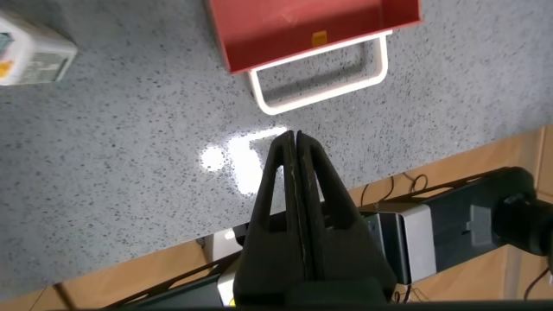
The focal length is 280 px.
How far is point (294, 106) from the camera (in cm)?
29.0
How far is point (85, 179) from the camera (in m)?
0.30
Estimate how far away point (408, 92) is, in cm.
36.0
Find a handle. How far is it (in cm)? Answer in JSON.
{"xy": [337, 90], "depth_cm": 29.5}
